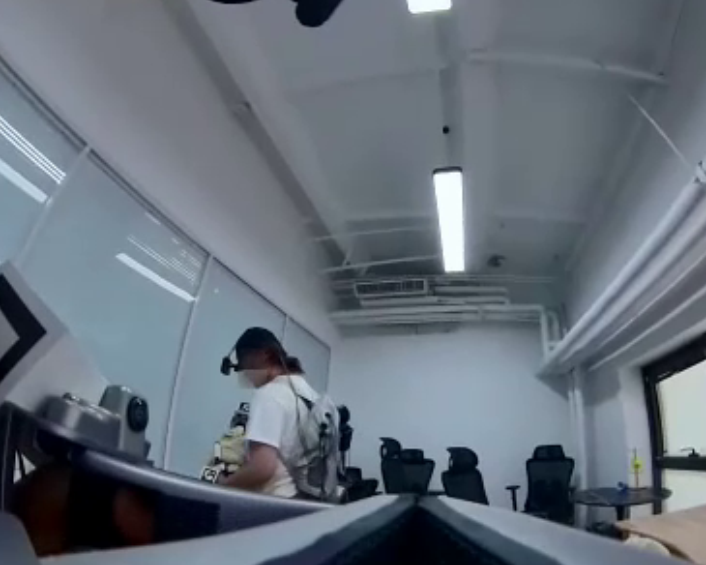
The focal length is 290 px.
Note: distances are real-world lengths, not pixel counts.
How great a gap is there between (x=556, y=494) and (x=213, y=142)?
4.676 meters

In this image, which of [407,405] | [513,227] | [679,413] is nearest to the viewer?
[679,413]

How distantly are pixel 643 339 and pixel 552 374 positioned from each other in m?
1.521

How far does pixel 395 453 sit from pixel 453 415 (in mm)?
1365

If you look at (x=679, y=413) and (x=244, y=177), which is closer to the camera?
(x=679, y=413)

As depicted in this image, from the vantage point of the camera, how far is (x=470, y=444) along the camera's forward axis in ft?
9.767

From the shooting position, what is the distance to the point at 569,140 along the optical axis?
2007mm

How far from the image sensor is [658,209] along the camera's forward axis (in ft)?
4.684

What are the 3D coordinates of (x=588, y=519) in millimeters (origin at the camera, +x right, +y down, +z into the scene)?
(2463, 2429, 1792)

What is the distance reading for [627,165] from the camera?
178.7cm

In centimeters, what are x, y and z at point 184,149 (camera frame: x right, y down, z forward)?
(-130.2, -105.3, 218.2)

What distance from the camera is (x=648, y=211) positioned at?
1.542m

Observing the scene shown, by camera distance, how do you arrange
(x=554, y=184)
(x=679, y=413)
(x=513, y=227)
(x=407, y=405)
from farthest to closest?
(x=407, y=405) → (x=513, y=227) → (x=554, y=184) → (x=679, y=413)

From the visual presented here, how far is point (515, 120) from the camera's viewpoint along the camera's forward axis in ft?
6.761

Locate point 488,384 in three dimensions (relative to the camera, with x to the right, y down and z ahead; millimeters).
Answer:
(1717, 1258, 3295)

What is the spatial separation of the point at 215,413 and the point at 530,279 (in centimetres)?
374.0

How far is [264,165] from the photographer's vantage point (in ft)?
10.326

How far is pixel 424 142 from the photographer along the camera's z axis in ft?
8.355

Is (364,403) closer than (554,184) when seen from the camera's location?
No

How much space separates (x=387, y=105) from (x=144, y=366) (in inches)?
101.16

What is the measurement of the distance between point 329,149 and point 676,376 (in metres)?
3.722

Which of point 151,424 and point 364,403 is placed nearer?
point 151,424

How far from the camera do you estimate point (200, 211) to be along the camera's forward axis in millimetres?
2306
